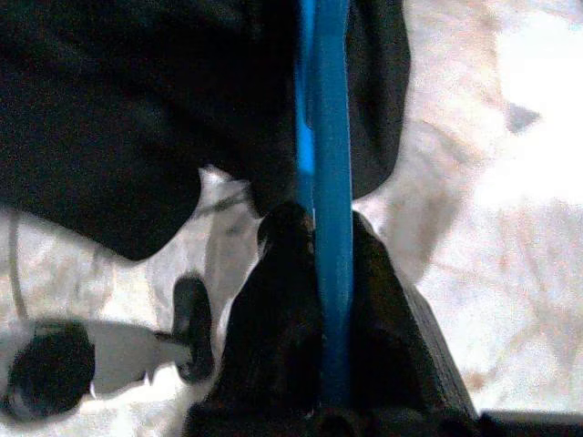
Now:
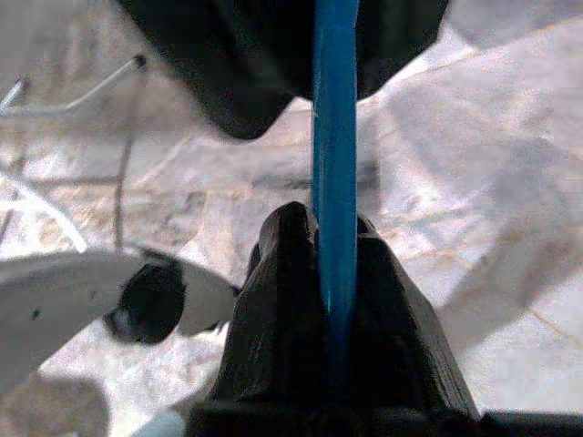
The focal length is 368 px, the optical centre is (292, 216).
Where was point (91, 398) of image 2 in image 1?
out of view
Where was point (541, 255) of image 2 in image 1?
[425, 212]
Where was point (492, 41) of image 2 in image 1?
hidden
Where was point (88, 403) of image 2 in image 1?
out of view
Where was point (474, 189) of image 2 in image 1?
hidden
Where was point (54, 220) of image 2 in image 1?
out of view
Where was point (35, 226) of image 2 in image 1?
out of view
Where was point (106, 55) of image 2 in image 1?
out of view
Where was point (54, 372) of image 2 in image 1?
out of view
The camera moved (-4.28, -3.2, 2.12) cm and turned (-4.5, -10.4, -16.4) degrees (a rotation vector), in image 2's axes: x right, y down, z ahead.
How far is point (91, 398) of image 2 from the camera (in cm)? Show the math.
Match in image 1: out of view, so can't triangulate
Estimated depth ~ 83.2 cm
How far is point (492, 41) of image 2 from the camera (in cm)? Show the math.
Match in image 1: hidden, so can't triangulate
Estimated depth ~ 60.2 cm
